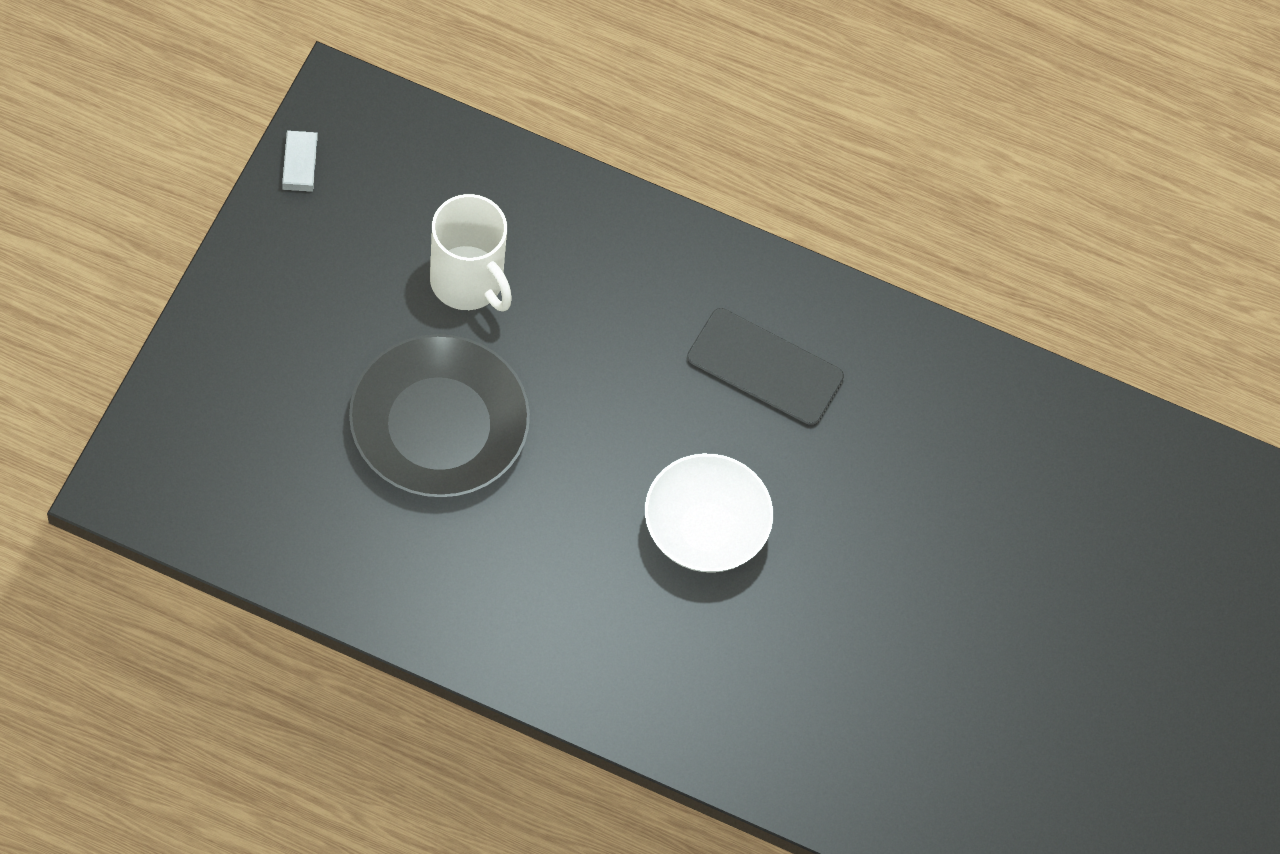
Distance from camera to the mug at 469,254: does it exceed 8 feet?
yes

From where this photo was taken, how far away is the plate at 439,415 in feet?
12.6 feet

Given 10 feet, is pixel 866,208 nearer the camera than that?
no

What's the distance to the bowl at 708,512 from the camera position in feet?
12.5 feet

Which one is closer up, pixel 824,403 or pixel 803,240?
pixel 824,403

